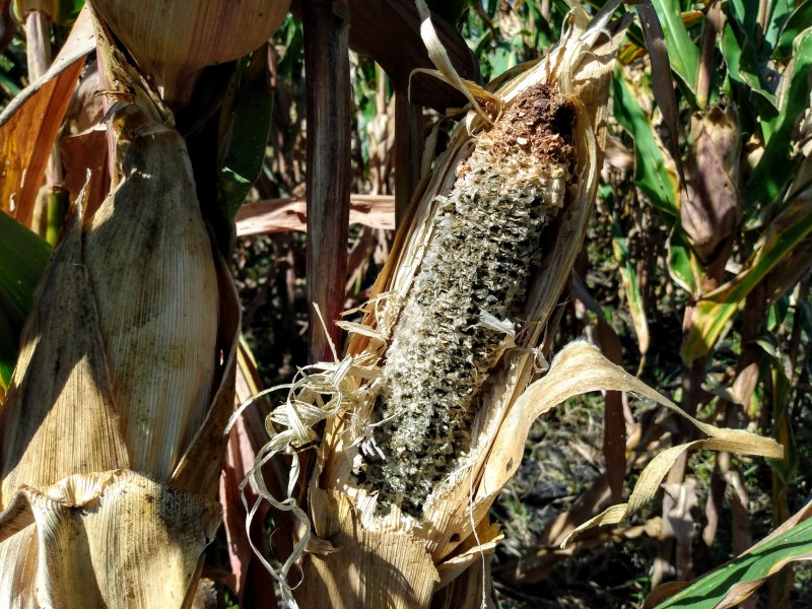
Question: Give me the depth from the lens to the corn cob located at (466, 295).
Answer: 46.4 centimeters

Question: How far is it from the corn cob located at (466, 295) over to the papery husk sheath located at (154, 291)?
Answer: 12.8 centimeters

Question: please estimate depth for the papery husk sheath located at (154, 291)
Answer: 45.8 centimeters

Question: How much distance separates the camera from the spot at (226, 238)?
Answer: 50.6 centimeters

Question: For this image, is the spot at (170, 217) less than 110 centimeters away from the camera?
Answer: yes

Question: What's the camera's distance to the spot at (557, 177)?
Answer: 46.0 centimeters

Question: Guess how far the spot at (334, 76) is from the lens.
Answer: 49.7 centimeters

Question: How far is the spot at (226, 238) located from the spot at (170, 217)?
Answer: 4.2 centimeters

